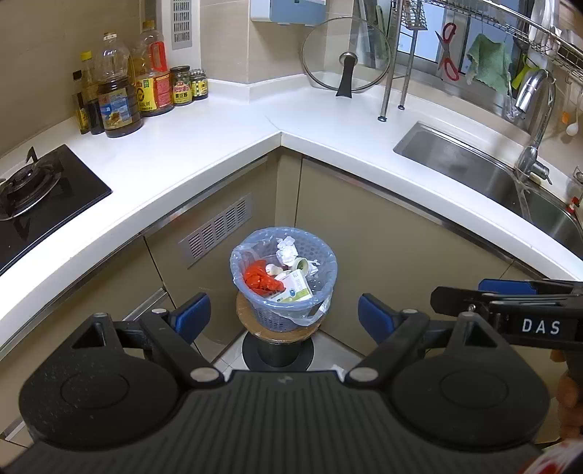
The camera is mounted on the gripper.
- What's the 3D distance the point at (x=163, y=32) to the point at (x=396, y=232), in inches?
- It comes to 34.2 inches.
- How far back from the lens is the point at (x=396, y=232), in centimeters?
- 58.1 centimeters from the camera.
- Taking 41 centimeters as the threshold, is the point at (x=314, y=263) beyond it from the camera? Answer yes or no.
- yes
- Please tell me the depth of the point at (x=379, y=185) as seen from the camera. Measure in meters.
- It's about 0.528 meters away.
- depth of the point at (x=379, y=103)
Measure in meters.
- Estimated at 0.887 meters.
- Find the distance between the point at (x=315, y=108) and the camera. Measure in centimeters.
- About 75.3 centimeters.
